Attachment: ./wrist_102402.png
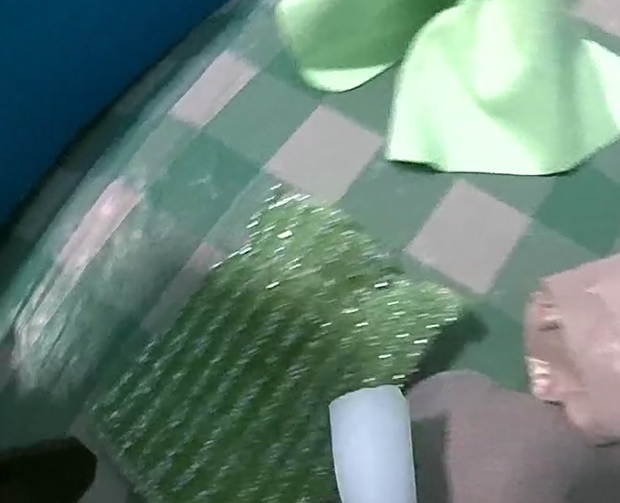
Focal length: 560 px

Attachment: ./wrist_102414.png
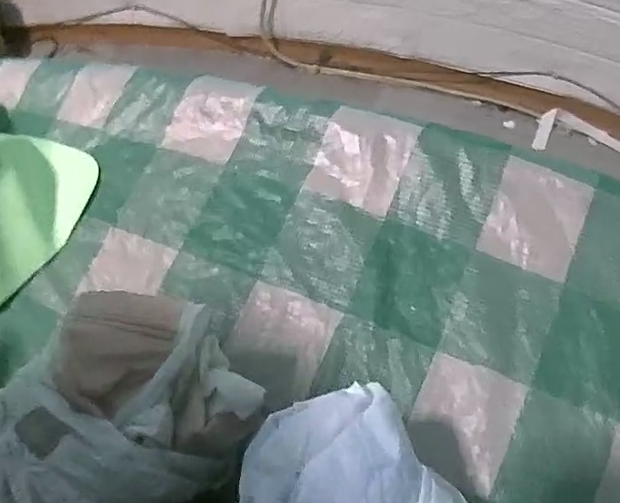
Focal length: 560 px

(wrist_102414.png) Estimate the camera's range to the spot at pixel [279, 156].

19.2 cm

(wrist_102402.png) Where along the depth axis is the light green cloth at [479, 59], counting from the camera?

19.3 cm

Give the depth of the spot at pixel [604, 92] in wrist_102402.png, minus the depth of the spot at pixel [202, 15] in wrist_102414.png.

-64.5 cm

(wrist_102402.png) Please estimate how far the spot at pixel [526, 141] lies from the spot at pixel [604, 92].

4.3 cm

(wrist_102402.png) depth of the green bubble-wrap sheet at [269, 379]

15.8 cm

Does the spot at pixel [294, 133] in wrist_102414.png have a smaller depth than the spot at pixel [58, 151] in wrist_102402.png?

yes

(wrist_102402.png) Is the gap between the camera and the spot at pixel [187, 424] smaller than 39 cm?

yes

